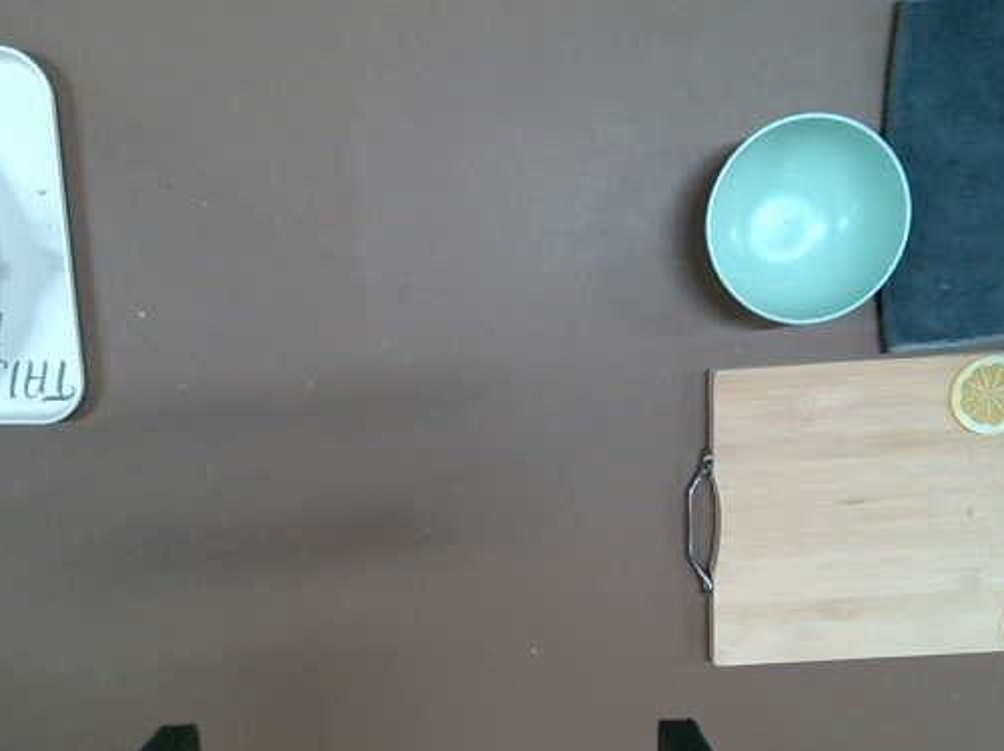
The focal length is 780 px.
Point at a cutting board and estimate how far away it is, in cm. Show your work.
Position in the image: (880, 509)
Edge pixels: (907, 358), (920, 654)
Size in the image = √((920 - 907)² + (654 - 358)²) = 296 px
Physical size ≈ 23.5 cm
Depth = focal length · physical size / size in the image = 780 · 23.5 / 296 = 61.9 cm
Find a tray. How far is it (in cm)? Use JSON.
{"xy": [29, 227], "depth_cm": 56.5}
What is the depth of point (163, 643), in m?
0.631
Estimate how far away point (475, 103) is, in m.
0.540
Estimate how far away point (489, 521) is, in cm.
60.3
